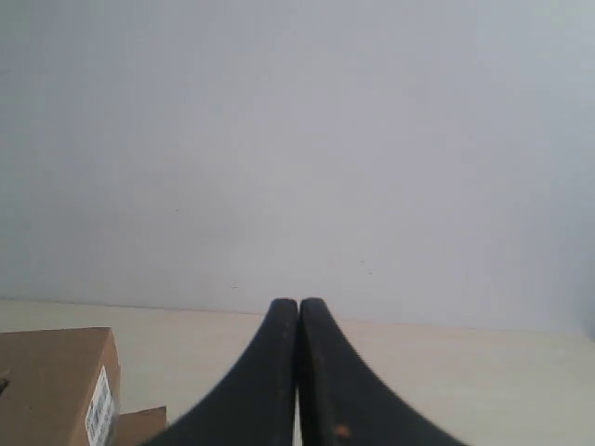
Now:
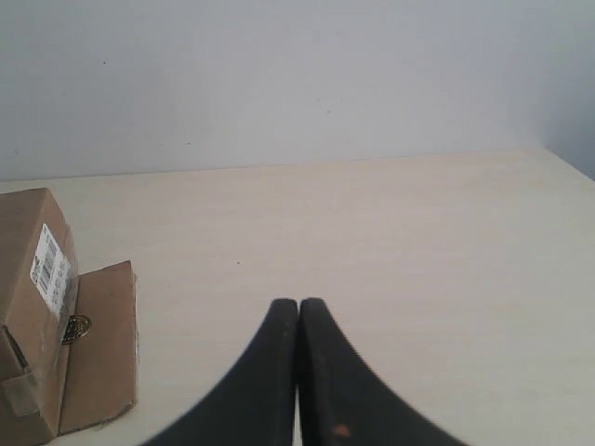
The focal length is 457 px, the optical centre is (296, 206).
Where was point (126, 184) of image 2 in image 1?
[173, 321]
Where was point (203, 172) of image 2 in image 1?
[245, 317]
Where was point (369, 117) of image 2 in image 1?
[411, 284]
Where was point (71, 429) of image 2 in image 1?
out of view
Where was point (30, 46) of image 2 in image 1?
[119, 192]
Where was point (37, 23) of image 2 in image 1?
[130, 174]
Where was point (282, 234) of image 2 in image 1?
hidden
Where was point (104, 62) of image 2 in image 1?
[178, 211]
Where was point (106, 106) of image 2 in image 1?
[171, 247]
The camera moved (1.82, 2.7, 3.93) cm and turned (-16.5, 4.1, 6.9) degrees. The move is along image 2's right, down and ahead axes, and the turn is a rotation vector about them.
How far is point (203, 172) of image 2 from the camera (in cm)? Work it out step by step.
In image 1: (245, 317)
Lens distortion: small
With the camera's turn undone = (245, 317) rotated by (16.5, -4.1, -6.9) degrees = (219, 191)
Parallax in y = 191 - 172 = 19 px
Pixels from centre = 191 - 206 = -15 px
Depth = (focal length * move down - pixels from centre * move ahead) / parallax = (457 * 2.7 - (-15) * 3.93) / 19 = (1233.9 - (-58.95)) / 19 = 1292.85 / 19 = 68.0 cm
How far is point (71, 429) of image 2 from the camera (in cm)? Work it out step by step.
In image 1: out of view, so can't triangulate
Estimated depth: about 31.9 cm
